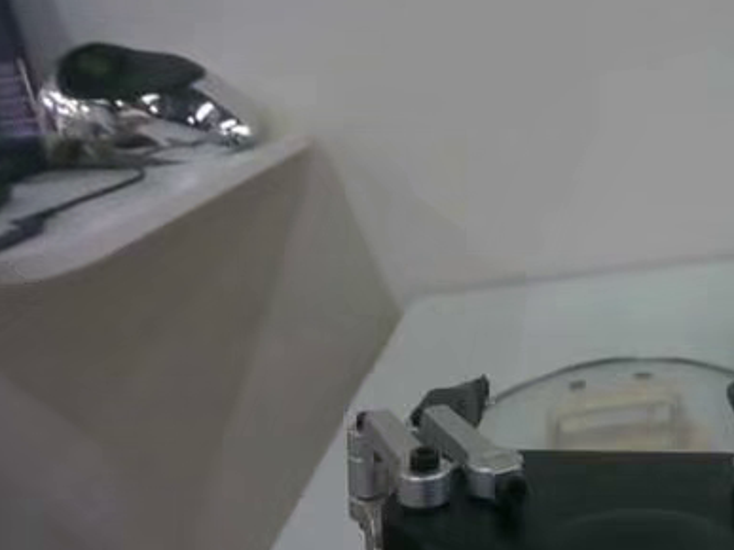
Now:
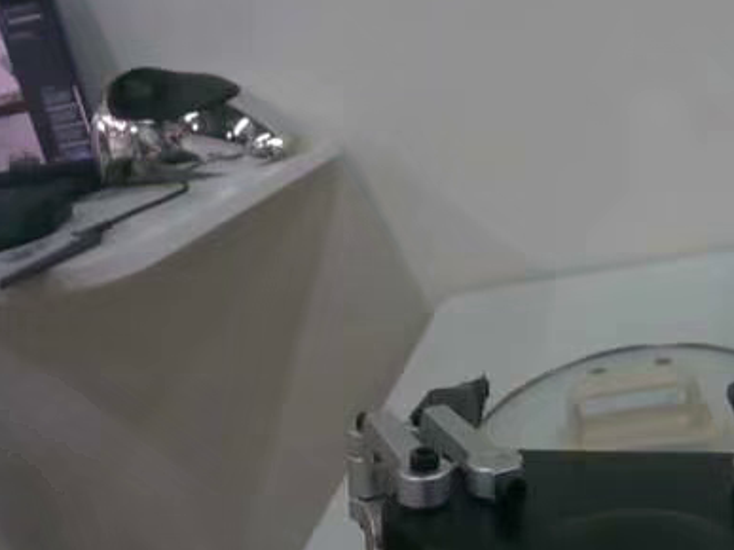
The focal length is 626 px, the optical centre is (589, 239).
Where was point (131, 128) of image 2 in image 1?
[82, 107]
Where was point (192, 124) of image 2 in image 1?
[151, 106]
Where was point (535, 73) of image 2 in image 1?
[519, 71]
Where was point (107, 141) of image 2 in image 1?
[54, 119]
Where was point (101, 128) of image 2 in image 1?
[48, 105]
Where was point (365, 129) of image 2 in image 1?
[337, 121]
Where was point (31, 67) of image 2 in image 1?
out of view
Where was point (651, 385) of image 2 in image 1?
[633, 404]
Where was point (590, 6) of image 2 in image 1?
[579, 6]
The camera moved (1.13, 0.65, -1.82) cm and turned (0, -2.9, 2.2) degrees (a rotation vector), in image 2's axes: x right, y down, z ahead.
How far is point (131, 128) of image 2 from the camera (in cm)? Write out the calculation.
In image 1: (82, 107)
Lens distortion: small
Corrected for the turn = (82, 107) rotated by (0, 2.9, -2.2) degrees = (128, 130)
Shift in x = 128 - 131 = -3 px, too small to triangulate
Estimated depth: about 62.3 cm
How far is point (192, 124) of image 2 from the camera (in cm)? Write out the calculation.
In image 1: (151, 106)
Lens distortion: small
Corrected for the turn = (151, 106) rotated by (0, 2.9, -2.2) degrees = (192, 126)
Shift in y = 126 - 124 = 2 px, too small to triangulate
Estimated depth: about 62.1 cm
